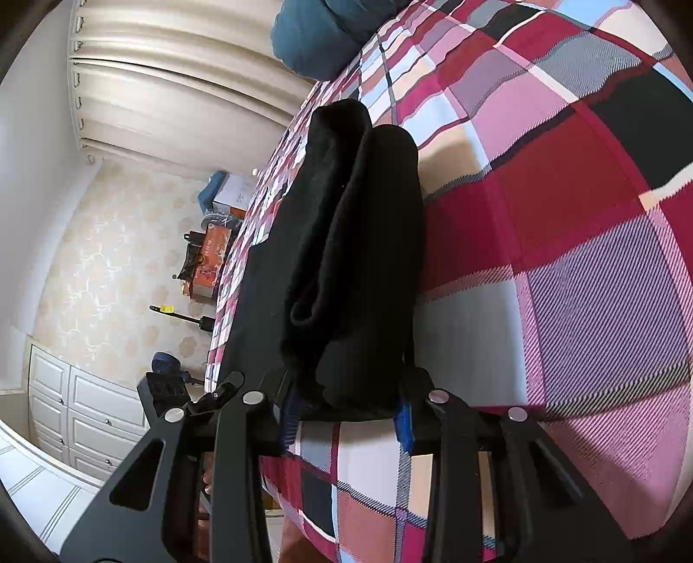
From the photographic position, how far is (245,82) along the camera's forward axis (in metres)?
1.161

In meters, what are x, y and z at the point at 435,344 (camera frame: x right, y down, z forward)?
(0.045, 0.033, 0.127)

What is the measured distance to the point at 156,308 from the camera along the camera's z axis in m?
1.555

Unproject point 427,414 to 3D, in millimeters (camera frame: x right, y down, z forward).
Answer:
(26, 43, 74)

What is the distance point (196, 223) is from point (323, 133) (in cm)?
245.9

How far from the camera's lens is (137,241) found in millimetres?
1793

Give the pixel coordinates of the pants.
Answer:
[355, 243]

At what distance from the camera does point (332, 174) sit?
0.114 metres

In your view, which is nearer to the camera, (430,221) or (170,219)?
(430,221)

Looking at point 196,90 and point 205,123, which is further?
point 205,123

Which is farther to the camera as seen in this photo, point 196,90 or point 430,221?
point 196,90

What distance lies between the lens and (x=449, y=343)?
11.9cm

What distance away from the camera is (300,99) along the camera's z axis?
1293 mm

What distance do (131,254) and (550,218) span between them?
2569 mm

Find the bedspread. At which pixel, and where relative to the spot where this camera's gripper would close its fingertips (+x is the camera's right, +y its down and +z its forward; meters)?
(542, 260), offset (0.079, -0.044, -0.042)

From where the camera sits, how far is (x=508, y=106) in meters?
0.113

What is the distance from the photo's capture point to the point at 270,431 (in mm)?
69

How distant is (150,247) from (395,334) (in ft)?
8.162

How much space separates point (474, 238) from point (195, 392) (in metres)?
2.213
